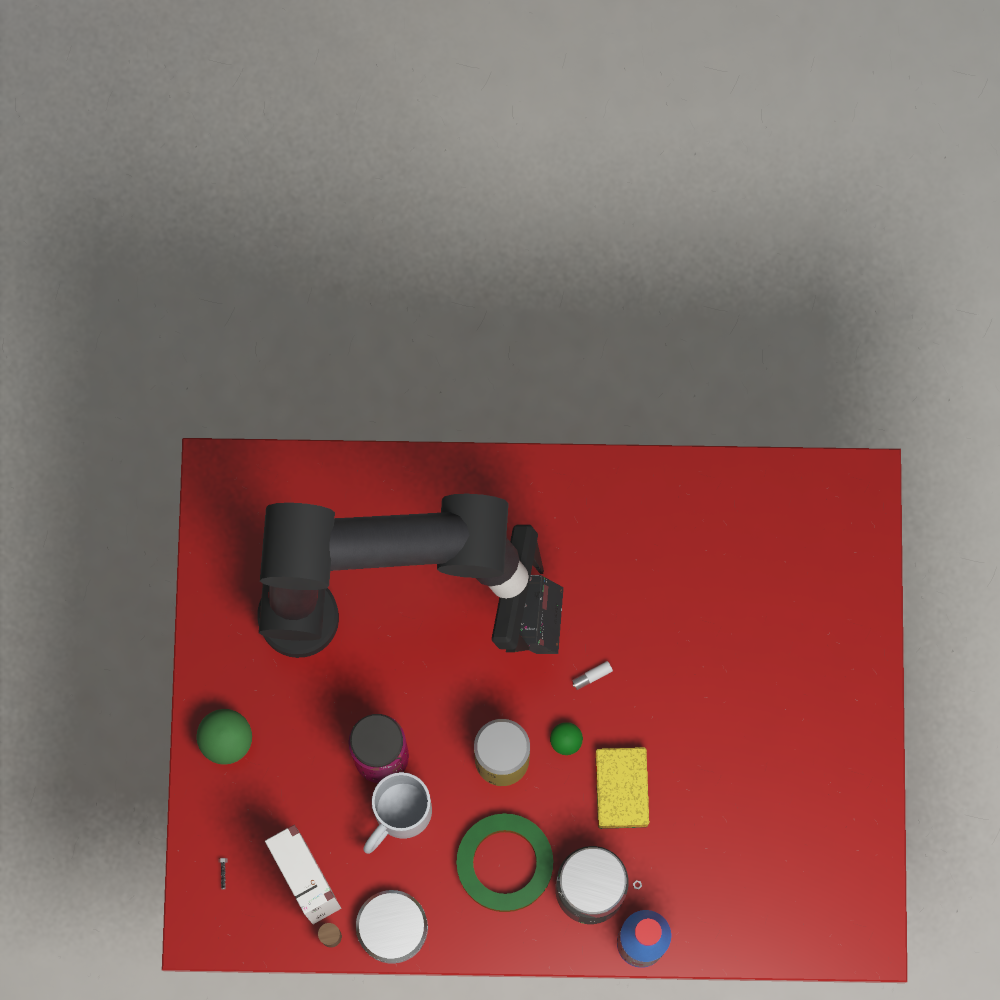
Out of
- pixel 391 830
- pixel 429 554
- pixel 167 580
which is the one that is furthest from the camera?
pixel 167 580

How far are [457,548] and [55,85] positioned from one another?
1611 millimetres

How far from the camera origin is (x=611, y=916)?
11.862ft

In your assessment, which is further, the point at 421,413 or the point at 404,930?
the point at 421,413

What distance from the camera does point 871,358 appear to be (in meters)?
4.570

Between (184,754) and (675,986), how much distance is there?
101.7 centimetres

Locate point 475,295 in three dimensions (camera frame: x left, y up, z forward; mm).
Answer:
(37, 309, 4591)

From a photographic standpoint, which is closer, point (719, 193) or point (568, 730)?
point (568, 730)

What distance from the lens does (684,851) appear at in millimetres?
3657

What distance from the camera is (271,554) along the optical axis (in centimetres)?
323.6

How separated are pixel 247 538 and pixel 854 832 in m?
0.822

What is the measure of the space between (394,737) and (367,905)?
22.2 cm

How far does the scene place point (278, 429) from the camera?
4547 millimetres

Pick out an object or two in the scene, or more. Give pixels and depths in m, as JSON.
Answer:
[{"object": "battery", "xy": [592, 675], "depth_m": 3.688}, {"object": "bottle", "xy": [643, 938], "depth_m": 3.452}]

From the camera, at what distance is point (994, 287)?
4593 mm

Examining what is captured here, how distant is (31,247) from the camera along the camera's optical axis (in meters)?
4.607

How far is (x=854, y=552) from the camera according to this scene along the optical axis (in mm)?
3735

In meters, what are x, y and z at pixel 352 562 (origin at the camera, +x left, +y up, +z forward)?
(0.159, -0.068, 3.281)
